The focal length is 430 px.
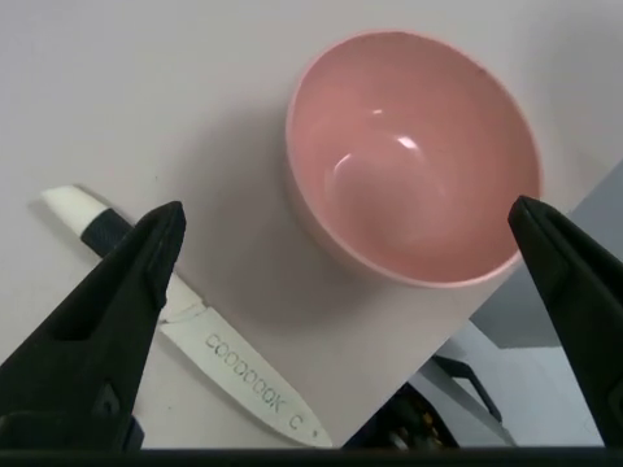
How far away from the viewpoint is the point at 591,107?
378 mm

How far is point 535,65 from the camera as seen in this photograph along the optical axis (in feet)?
1.234

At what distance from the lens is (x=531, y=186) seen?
235mm

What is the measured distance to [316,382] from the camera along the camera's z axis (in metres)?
0.249

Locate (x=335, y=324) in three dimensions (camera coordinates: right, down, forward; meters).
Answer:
(0.015, 0.057, 0.262)

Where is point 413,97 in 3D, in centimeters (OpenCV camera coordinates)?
(6.5, -8.7, 27.2)

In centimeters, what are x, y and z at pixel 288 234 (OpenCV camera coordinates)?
(-1.4, 0.0, 27.2)

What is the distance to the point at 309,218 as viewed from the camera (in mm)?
214

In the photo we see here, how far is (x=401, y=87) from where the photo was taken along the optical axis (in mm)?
268

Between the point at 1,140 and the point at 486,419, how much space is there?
0.943m

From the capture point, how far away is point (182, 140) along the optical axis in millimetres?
275

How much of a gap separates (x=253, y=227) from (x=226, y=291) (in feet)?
0.143

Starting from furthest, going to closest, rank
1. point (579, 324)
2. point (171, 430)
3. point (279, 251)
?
point (279, 251) → point (171, 430) → point (579, 324)

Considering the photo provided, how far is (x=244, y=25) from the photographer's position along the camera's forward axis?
31.3 centimetres

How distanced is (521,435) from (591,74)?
0.908 m

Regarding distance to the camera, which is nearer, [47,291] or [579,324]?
[579,324]

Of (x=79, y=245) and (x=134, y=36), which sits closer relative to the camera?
(x=79, y=245)

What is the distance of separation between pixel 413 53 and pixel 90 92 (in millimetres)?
202

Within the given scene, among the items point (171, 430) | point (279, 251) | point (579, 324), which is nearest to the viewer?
point (579, 324)

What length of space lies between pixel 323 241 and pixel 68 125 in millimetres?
174

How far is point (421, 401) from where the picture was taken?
33.67 inches

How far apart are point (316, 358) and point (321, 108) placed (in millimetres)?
150

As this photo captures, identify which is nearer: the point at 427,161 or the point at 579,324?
the point at 579,324
